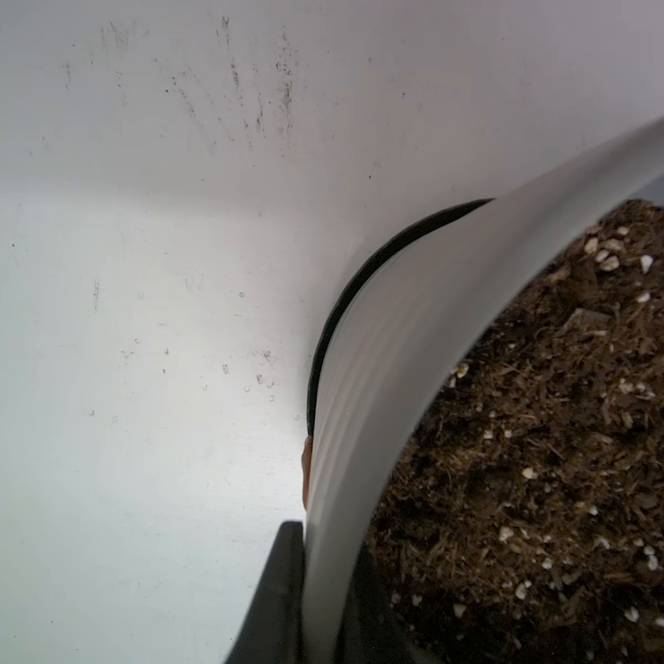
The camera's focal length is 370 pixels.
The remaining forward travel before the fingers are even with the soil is 2.3 centimeters.
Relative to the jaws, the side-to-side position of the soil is 9.7 centimeters right.
